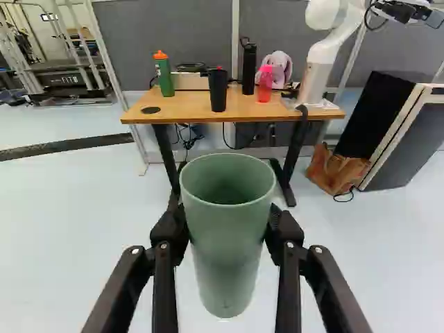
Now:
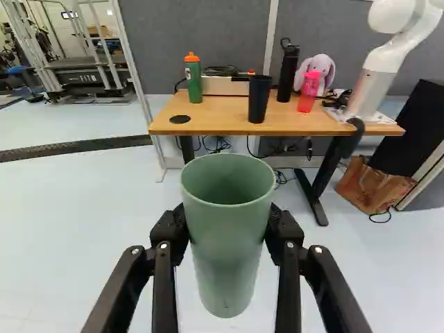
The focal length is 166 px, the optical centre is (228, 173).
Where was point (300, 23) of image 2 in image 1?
[261, 23]
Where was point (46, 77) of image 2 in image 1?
[27, 79]
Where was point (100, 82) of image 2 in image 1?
[82, 84]
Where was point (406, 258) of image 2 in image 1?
[365, 230]
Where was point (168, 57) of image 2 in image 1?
[143, 55]
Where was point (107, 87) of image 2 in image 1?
[89, 88]
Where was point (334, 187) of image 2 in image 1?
[304, 173]
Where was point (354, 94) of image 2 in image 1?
[302, 85]
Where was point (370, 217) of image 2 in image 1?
[334, 197]
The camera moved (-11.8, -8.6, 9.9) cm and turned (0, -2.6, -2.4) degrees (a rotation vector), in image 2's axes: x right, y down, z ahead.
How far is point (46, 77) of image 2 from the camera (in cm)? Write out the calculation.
Match in image 1: (27, 79)
Lens distortion: too large to triangulate
Depth ≈ 255.1 cm
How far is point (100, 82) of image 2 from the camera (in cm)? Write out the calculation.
Match in image 1: (82, 84)
Lens distortion: small
With the camera's turn undone = (82, 84) rotated by (0, 2.6, 2.4) degrees = (98, 82)
Disparity in x = 98 - 100 = -2 px, too small to triangulate
Depth ≈ 272.6 cm
